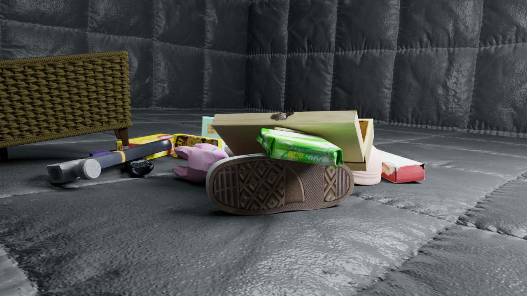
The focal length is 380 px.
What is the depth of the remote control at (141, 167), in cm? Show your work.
Opposite edges: (127, 171), (153, 164)
Real span across the view ≈ 5.6 cm
Apparent span = √((153 − 127)² + (171 − 164)²) = 27 px
Distance from the camera = focal length × real span / apparent span = 380 × 5.6 / 27 = 78.8 cm
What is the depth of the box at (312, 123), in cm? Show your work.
Opposite edges: (213, 127), (373, 127)
Real span across the view ≈ 30.4 cm
Apparent span = 373 − 213 = 160 px
Distance from the camera = focal length × real span / apparent span = 380 × 30.4 / 160 = 72.2 cm
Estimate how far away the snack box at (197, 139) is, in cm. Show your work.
Opposite edges: (173, 145), (222, 145)
Real span across the view ≈ 12.5 cm
Apparent span = 222 − 173 = 49 px
Distance from the camera = focal length × real span / apparent span = 380 × 12.5 / 49 = 96.9 cm
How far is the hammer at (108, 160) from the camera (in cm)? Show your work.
Opposite edges: (49, 176), (170, 148)
Real span across the view ≈ 25.8 cm
Apparent span = √((170 − 49)² + (176 − 148)²) = 124 px
Distance from the camera = focal length × real span / apparent span = 380 × 25.8 / 124 = 79.1 cm
